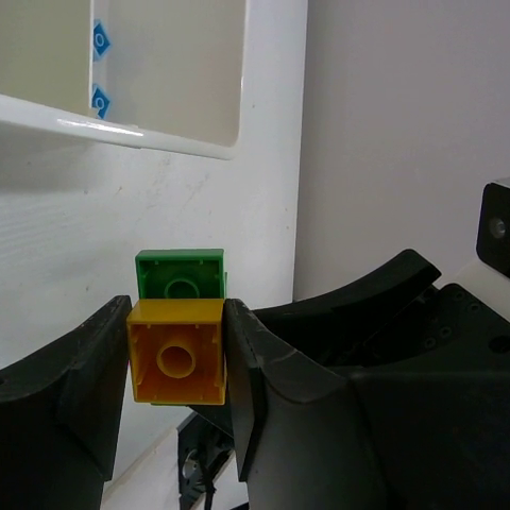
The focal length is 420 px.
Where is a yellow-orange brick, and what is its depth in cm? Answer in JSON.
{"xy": [176, 364], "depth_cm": 13.9}
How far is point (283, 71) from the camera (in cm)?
51.9
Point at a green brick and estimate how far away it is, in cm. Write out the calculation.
Pixel: (179, 276)
Edge pixels: (136, 273), (223, 273)
Apparent span = 223 - 136 = 87 px
True span ≈ 3.2 cm
Distance from the camera = focal length · true span / apparent span = 420 · 3.2 / 87 = 15.4 cm
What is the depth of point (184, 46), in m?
0.233
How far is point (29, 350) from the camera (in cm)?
24.2
